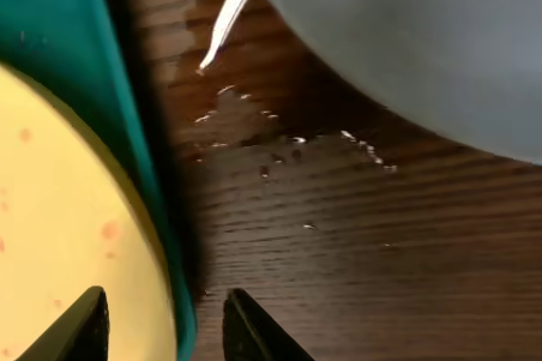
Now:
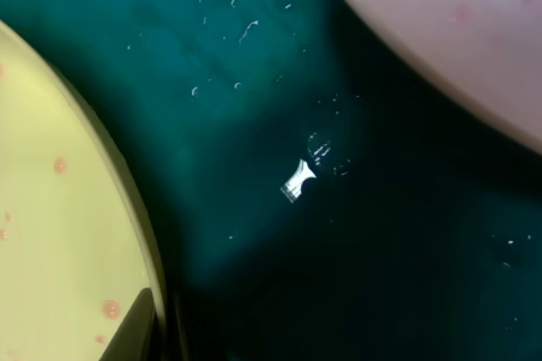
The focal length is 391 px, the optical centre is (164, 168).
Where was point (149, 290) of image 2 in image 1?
on the gripper
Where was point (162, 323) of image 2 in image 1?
on the gripper
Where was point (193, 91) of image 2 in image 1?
out of view
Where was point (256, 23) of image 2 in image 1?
out of view
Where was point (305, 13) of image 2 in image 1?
out of view
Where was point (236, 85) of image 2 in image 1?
out of view
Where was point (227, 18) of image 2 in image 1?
out of view
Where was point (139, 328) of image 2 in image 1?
on the gripper
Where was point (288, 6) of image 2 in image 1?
out of view
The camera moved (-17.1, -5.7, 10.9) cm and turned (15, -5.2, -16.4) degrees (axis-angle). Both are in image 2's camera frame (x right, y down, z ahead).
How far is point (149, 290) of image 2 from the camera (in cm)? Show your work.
Same point in image 1: it moves with the camera, so can't triangulate
Depth by eye ≈ 9.0 cm
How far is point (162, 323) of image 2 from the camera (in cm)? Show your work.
Same point in image 1: it moves with the camera, so can't triangulate
Depth by eye ≈ 8.3 cm
